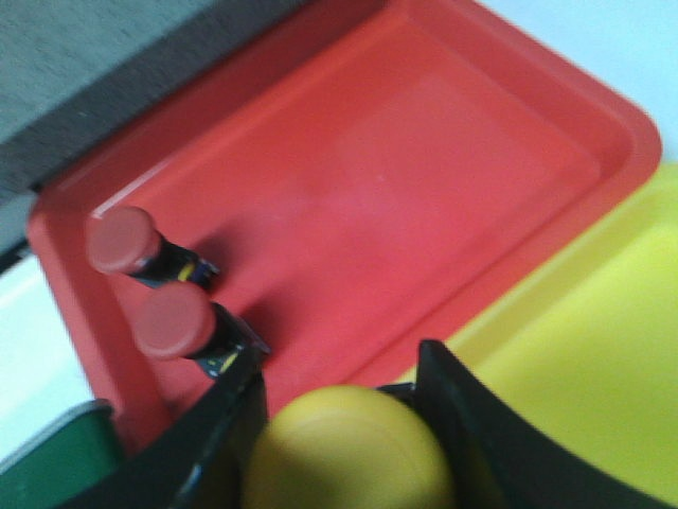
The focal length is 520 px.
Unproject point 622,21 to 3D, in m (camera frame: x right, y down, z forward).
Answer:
(0.185, -0.142, 0.339)

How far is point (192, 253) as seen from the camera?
12.16 inches

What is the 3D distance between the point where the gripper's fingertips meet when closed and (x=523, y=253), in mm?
174

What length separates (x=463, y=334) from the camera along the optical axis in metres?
0.253

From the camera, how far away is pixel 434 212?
0.315m

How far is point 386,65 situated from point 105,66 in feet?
0.606

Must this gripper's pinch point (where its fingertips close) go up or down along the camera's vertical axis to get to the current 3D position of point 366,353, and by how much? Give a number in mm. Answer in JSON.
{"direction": "down", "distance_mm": 30}

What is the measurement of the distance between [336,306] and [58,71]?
0.218 metres

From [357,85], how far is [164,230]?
17.0 cm

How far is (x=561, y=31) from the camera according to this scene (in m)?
0.348

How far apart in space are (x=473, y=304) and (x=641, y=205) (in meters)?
0.098

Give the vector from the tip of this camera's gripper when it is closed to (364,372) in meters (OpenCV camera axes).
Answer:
(0.011, 0.032, 0.139)

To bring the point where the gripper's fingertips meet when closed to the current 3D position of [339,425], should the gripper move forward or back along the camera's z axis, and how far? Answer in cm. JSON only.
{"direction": "back", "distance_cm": 3.0}

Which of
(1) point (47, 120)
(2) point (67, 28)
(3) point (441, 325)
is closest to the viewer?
(3) point (441, 325)

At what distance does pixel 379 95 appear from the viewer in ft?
1.193

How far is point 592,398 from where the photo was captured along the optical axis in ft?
0.835

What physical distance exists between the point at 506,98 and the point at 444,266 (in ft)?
0.406

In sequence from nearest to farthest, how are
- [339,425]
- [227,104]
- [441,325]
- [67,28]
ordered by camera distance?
[339,425] → [441,325] → [67,28] → [227,104]

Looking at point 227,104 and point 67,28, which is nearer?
point 67,28

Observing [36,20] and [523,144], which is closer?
[523,144]

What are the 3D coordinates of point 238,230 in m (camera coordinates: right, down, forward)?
(-0.064, -0.008, 0.346)

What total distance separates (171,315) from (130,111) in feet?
0.518

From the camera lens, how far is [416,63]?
1.211 ft

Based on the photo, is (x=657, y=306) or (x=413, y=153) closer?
(x=657, y=306)

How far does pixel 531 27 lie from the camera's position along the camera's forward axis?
1.171 feet

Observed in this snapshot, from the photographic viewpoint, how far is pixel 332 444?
0.085m

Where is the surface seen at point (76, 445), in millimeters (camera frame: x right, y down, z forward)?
(-117, 92, 238)
